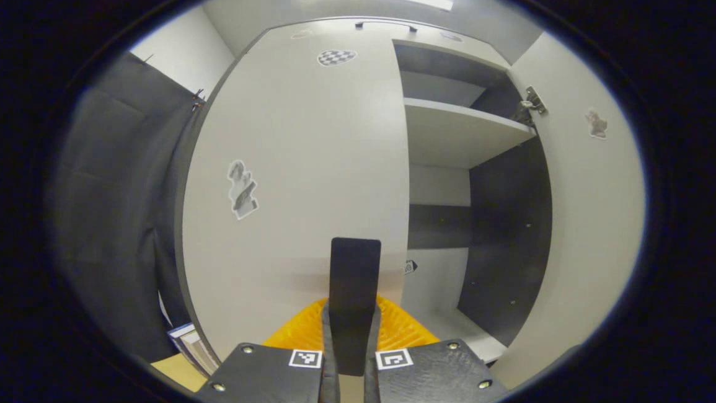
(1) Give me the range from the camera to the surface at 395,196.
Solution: 16.1 centimeters
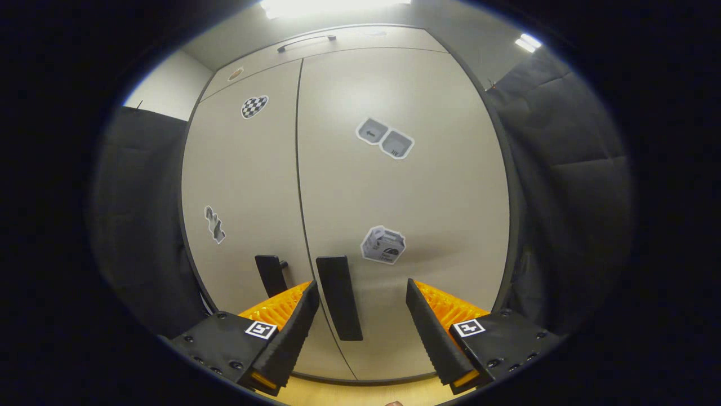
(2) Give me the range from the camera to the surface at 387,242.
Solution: 18.7 centimeters
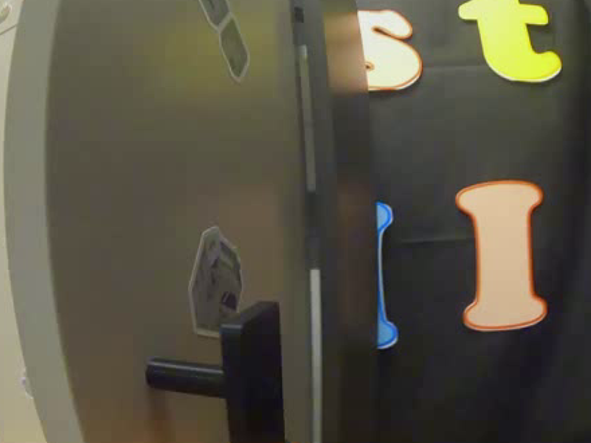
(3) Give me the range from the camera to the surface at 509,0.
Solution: 80.9 centimeters
